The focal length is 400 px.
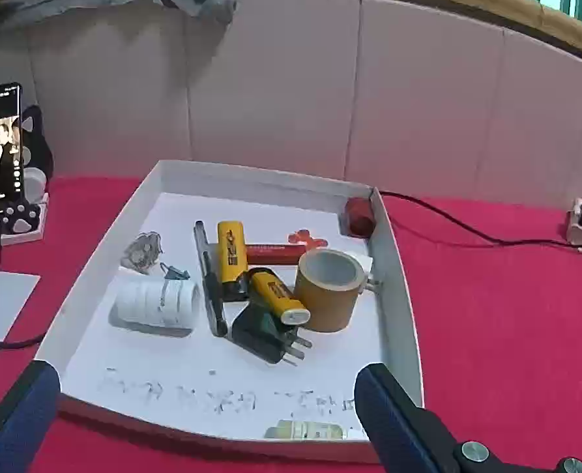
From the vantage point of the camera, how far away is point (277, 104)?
455mm

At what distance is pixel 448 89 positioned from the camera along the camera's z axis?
1.500 feet

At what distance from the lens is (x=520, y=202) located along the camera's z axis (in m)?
0.555

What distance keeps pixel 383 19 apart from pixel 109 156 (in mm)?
377

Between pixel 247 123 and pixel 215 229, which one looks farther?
pixel 247 123

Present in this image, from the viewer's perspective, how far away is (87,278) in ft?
0.928

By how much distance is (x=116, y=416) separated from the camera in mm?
198

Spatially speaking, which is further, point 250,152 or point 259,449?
point 250,152

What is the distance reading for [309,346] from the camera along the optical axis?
0.301 meters

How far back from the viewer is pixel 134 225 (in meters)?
0.377

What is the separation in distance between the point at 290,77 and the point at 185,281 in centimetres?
27.5

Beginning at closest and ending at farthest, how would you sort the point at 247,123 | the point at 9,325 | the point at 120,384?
the point at 120,384
the point at 9,325
the point at 247,123

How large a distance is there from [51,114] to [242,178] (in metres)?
0.258

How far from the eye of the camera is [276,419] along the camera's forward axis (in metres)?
0.247

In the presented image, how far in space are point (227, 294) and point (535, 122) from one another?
489 mm

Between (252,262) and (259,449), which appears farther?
(252,262)

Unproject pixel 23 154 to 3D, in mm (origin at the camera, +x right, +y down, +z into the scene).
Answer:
(-285, -96, 360)

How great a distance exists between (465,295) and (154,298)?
0.293 metres

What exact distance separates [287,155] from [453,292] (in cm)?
25.4

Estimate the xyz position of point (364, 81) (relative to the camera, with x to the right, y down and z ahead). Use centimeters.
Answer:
(9.3, -18.2, 44.7)

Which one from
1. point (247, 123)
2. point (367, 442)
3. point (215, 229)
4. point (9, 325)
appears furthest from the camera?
point (247, 123)

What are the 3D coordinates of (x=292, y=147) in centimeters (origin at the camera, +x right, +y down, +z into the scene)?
(0.4, -10.9, 48.8)

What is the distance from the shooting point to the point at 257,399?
10.14 inches
